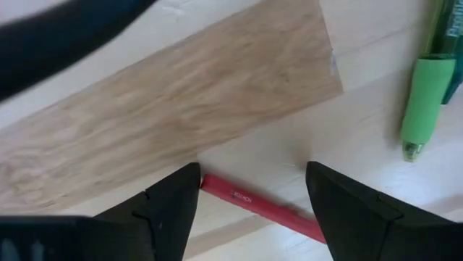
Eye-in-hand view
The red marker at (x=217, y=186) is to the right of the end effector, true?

no

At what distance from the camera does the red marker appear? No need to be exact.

11 centimeters

